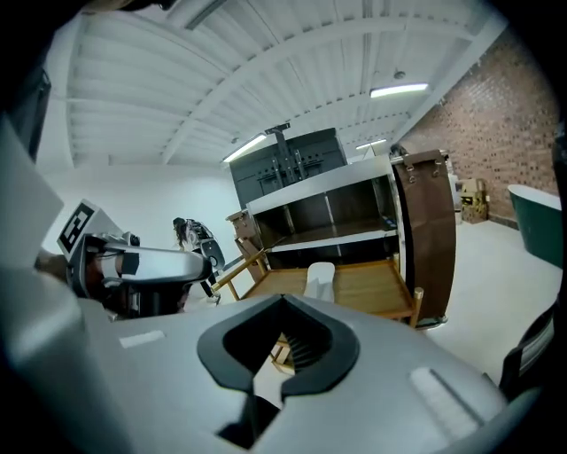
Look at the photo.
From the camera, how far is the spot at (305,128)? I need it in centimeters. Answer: 325.3 cm
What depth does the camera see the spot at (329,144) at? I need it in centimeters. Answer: 124.0 cm
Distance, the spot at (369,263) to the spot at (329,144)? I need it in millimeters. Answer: 1247 mm
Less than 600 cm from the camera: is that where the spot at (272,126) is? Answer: yes
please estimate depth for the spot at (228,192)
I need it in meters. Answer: 3.783 m
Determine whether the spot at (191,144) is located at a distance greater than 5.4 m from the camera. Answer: no
